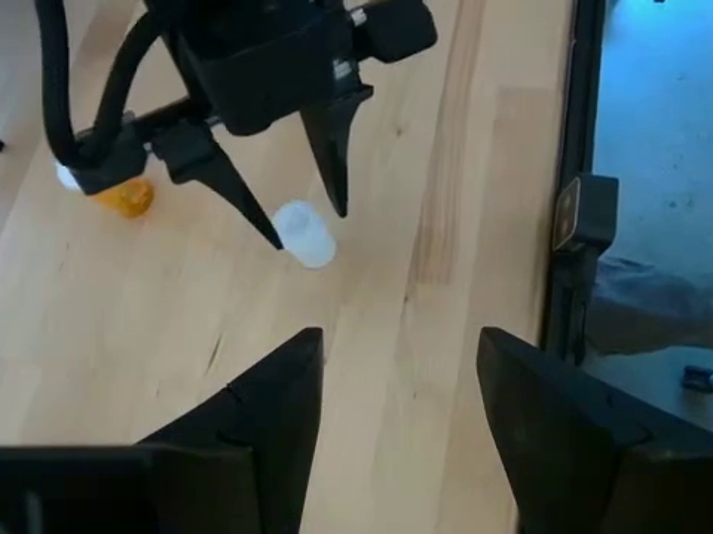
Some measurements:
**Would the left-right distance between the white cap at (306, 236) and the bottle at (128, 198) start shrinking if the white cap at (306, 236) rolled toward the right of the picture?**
no

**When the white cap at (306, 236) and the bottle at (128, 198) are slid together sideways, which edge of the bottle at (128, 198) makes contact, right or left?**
right

